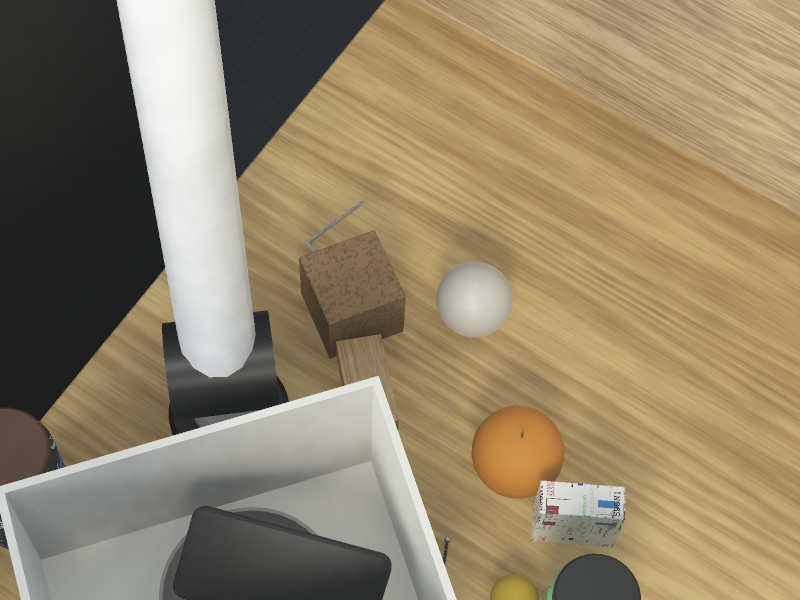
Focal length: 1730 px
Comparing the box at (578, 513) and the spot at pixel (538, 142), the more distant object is the spot at pixel (538, 142).
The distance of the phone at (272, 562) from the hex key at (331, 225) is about 1 ft.
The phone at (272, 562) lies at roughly 4 ft from the camera.
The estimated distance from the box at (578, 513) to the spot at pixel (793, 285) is 1 ft.
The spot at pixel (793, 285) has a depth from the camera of 5 ft.
